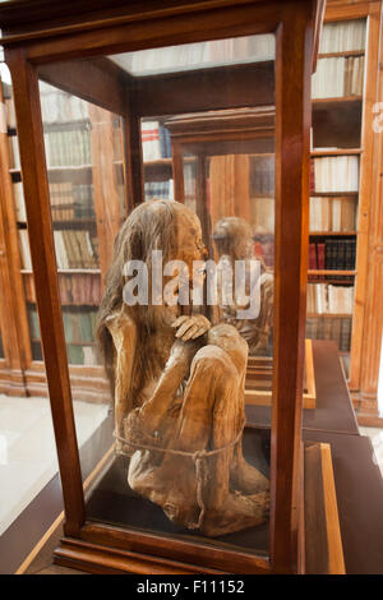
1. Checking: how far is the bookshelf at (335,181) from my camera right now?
2.96 metres.
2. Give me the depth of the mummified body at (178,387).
1.29 metres.
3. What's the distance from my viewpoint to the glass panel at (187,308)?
1.27 metres.
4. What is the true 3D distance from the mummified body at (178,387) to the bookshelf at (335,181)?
2.01 metres.
